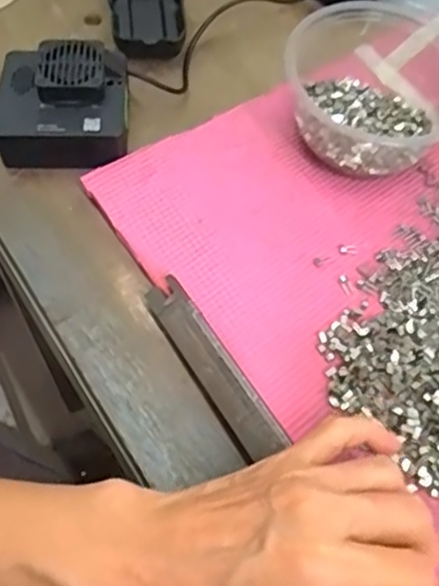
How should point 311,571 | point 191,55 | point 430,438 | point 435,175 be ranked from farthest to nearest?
point 191,55 > point 435,175 > point 430,438 > point 311,571

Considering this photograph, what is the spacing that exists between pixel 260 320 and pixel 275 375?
3.3 centimetres

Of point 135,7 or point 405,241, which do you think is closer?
point 405,241

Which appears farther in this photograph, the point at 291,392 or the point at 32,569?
the point at 291,392

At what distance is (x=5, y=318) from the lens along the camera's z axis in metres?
1.047

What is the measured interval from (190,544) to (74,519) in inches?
2.02

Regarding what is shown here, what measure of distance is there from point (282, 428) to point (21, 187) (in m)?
0.219

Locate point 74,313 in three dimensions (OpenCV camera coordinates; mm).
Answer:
(-81, 11, 368)

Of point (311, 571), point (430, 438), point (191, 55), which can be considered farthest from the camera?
point (191, 55)

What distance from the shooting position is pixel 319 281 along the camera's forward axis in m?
0.374

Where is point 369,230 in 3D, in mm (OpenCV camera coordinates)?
(92, -38, 391)

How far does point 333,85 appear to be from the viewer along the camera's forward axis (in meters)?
0.419

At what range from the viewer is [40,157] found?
39.7 cm

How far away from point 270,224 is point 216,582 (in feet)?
0.677

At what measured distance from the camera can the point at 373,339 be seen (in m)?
0.350

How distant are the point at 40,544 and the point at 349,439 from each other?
0.451ft

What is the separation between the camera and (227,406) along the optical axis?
33.1 centimetres

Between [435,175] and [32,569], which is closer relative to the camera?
[32,569]

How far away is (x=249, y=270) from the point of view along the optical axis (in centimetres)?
37.5

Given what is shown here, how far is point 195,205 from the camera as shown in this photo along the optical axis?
39.2 centimetres

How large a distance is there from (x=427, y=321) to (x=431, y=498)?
3.64 inches

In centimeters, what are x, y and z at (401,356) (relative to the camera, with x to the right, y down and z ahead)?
(9.6, 3.3, 33.9)

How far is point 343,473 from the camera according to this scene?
11.18 inches
